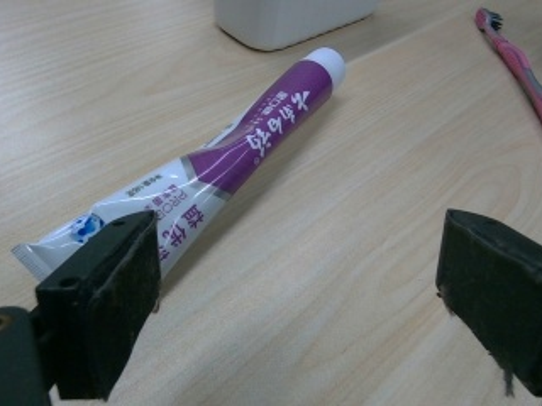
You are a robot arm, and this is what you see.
deeper of pixel (517, 335) and pixel (302, 200) = Pixel (302, 200)
3D dist the toothpaste tube at (234, 153) to pixel (129, 273) = 94 millimeters
distance from camera to the toothpaste tube at (234, 153) = 162 millimeters
depth order pixel (129, 273) vs pixel (490, 171) - farther = Pixel (490, 171)
pixel (498, 54) depth = 306 millimeters
lens-to-pixel (83, 239) distance = 116 millimeters
